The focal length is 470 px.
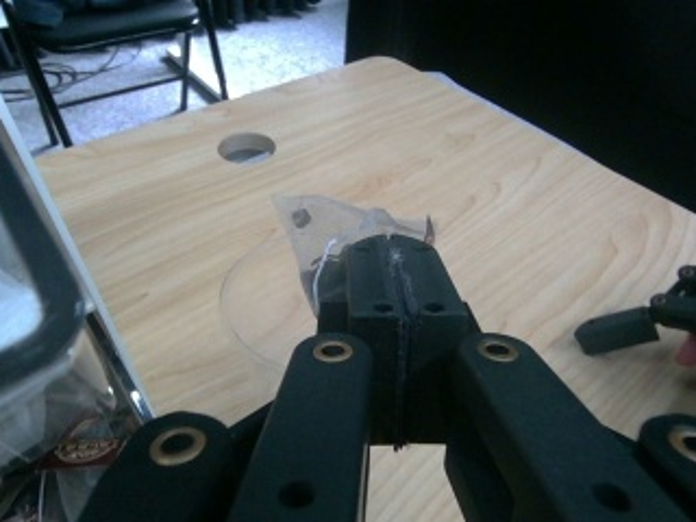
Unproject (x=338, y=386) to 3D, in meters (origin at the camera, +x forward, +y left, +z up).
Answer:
(0.066, 0.001, -0.018)

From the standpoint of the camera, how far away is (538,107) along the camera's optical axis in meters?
1.286

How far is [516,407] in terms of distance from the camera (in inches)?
2.42

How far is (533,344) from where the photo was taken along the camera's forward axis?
0.948 ft

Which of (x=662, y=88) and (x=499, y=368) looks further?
(x=662, y=88)

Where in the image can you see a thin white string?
(327,255)

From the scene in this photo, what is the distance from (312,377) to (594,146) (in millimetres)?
1349

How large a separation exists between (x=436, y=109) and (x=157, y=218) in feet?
0.977

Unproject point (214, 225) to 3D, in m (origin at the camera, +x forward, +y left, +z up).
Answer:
(0.348, 0.099, 0.026)

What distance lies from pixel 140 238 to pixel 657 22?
117.5 centimetres

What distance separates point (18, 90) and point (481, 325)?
6.265 ft

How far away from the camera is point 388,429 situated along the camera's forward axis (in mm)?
86

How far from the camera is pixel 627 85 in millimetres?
1104

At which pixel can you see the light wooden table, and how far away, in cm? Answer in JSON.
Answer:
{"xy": [538, 218], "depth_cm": 37.6}

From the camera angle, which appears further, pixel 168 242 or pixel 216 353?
pixel 168 242

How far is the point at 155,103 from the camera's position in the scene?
1593 mm

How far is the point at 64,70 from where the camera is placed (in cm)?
170.7

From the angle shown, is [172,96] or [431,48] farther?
[172,96]

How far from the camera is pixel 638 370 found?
0.282 m
